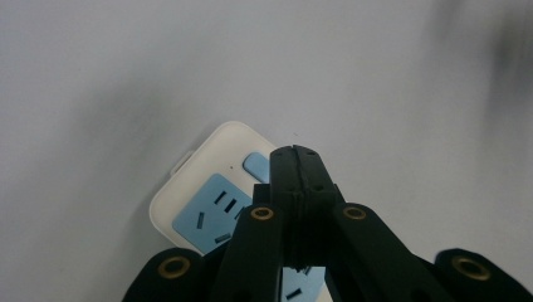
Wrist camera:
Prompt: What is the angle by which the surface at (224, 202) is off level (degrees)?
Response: 0 deg

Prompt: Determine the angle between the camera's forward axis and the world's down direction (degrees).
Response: 21 deg

